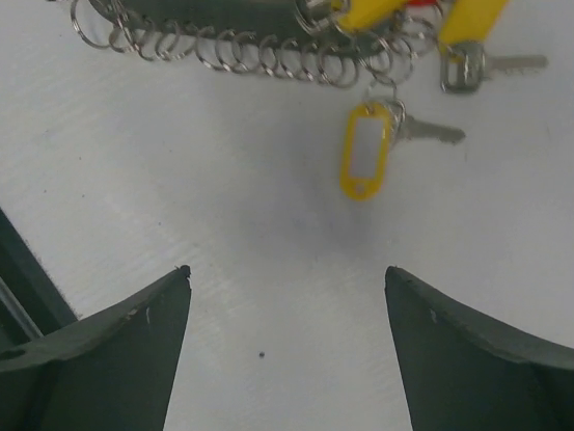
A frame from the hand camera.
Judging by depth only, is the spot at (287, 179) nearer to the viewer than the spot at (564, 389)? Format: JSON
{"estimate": false}

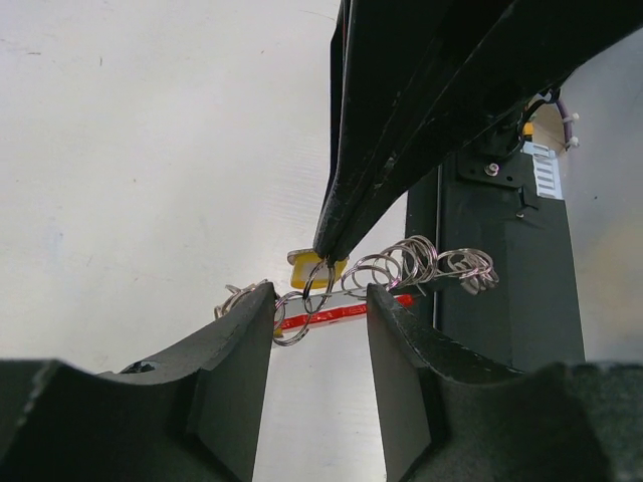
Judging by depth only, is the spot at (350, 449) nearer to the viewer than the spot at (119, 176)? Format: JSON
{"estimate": true}

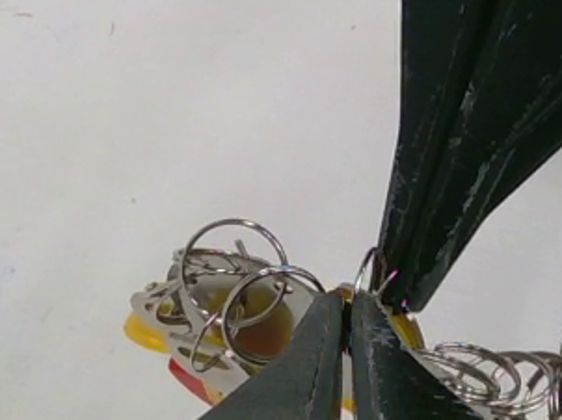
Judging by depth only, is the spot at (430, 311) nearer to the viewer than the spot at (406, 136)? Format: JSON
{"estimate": false}

